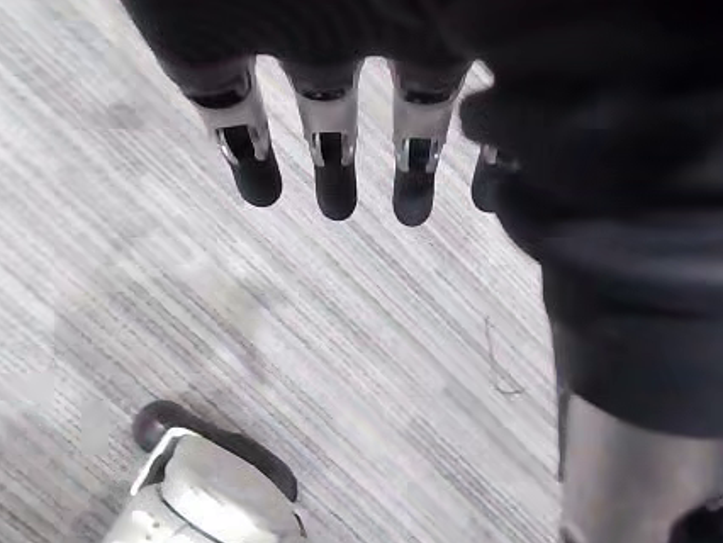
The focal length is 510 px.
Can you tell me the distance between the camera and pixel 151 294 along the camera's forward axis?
22.07 inches

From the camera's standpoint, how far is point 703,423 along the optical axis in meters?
0.068

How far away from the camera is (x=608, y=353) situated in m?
0.070

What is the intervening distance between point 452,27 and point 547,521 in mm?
634

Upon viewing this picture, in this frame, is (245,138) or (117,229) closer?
(245,138)

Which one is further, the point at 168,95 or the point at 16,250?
the point at 168,95

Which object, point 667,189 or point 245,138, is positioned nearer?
point 667,189

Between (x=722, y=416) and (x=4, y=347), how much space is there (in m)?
0.619

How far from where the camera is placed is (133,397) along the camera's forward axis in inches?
21.25

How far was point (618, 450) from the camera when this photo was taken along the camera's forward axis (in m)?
0.076

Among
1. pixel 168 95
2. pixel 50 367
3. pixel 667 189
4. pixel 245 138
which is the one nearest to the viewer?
pixel 667 189

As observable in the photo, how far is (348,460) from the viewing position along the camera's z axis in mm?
559

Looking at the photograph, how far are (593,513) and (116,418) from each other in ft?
1.798

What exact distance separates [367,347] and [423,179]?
430 mm

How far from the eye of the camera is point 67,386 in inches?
20.96

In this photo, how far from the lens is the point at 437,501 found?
0.558m

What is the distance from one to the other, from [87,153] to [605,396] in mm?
615

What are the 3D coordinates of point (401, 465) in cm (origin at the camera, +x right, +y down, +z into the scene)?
(4.6, 22.3, 56.4)

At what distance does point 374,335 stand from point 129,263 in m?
0.272

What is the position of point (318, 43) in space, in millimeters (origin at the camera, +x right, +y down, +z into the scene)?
(-7, -37, 91)

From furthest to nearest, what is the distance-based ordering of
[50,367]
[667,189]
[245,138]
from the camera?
[50,367] → [245,138] → [667,189]

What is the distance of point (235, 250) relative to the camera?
0.583 m

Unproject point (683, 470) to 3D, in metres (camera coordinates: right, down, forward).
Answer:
(0.049, 0.030, 0.072)
